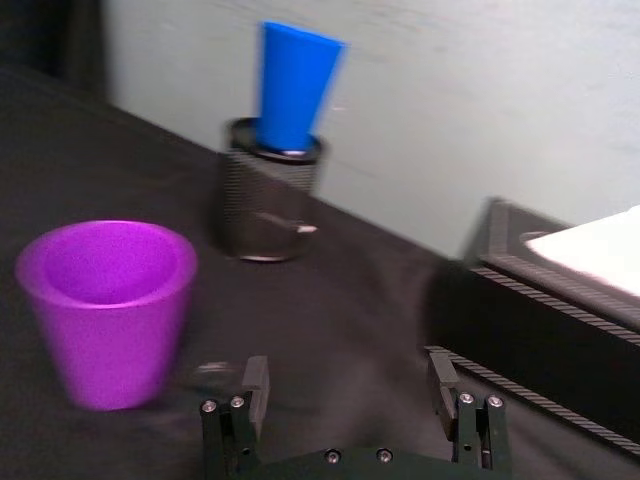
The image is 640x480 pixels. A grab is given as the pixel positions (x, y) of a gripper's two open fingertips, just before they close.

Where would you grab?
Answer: [[3, 316], [205, 300]]

